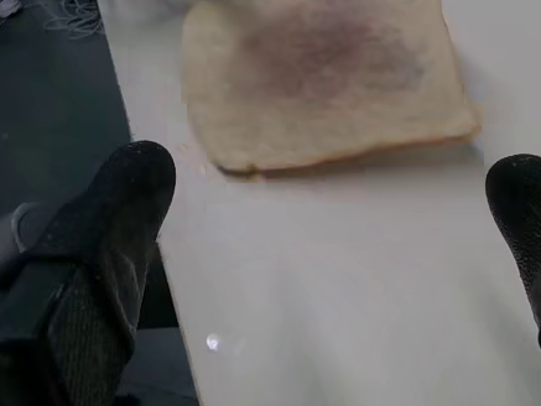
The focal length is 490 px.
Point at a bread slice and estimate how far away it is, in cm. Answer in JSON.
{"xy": [308, 69], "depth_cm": 25.2}
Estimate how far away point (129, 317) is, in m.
0.077
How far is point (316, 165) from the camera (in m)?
0.237
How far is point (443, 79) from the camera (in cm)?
22.3
